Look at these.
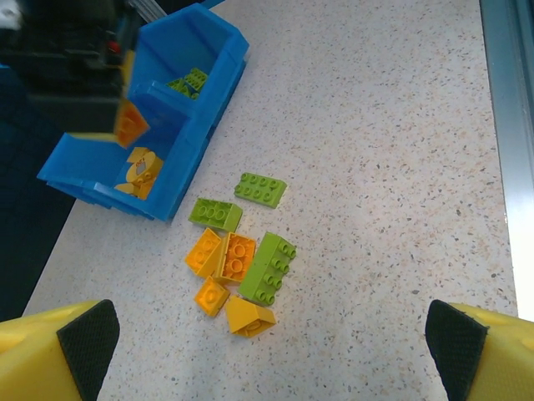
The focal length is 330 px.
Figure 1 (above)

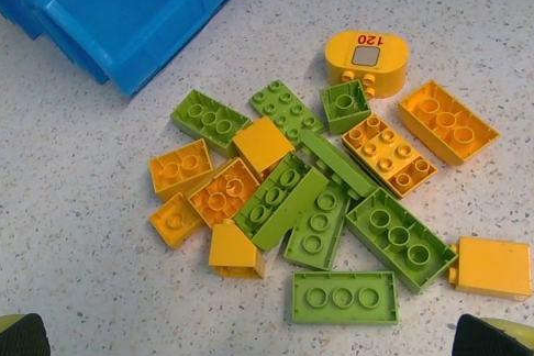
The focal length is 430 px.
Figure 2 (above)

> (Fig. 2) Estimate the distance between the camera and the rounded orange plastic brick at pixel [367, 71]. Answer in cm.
31.9 cm from the camera.
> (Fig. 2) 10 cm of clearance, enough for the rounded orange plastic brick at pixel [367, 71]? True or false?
true
